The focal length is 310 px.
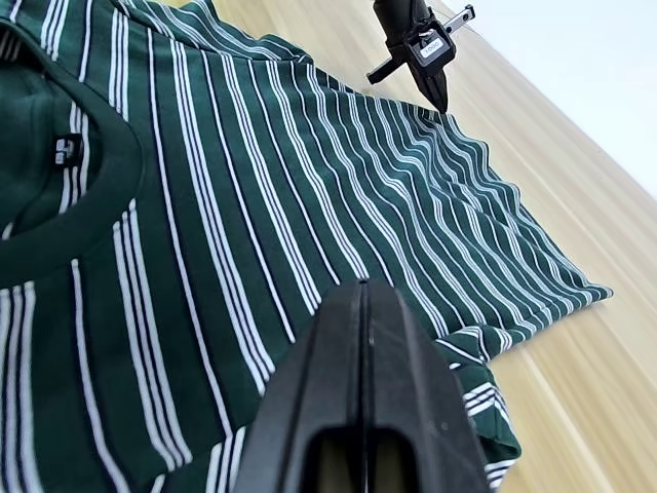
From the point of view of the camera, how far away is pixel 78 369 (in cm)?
12.5

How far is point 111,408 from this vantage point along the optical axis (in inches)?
4.85

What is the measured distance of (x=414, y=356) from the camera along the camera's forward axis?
0.065m

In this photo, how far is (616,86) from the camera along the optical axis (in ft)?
2.025

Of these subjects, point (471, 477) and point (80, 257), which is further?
point (80, 257)

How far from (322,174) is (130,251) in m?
0.153

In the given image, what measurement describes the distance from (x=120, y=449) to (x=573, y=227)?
0.508 meters

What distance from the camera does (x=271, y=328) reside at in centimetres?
17.0

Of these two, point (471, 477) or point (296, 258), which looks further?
point (296, 258)

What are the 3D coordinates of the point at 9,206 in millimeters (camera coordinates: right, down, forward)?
(-152, -26, 143)

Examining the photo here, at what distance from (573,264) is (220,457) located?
392 millimetres

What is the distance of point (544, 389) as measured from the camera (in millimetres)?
226

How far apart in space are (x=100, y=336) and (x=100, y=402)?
0.028m

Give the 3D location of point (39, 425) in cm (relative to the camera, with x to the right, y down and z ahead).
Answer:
(-10.6, 5.9, 11.0)

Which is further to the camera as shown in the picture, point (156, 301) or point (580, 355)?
point (580, 355)

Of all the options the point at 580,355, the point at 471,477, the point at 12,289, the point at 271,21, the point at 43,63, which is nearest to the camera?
the point at 471,477

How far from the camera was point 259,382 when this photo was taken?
0.493 feet

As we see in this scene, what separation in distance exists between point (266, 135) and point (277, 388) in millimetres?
241

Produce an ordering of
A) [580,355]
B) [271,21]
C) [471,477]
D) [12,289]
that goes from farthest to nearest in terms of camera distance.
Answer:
1. [271,21]
2. [580,355]
3. [12,289]
4. [471,477]

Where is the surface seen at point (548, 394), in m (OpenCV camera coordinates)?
(0.154, 0.096, 0.225)

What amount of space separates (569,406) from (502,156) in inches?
13.86

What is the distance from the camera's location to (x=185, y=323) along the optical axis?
0.154 metres

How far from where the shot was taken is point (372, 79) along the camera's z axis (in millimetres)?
396
